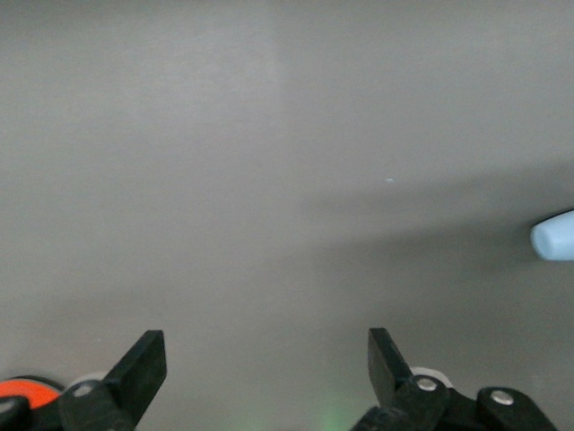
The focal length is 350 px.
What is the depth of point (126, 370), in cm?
11.7
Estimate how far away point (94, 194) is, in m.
0.522
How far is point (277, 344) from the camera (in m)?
0.586
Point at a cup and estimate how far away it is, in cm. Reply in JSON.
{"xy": [554, 237], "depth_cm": 45.3}
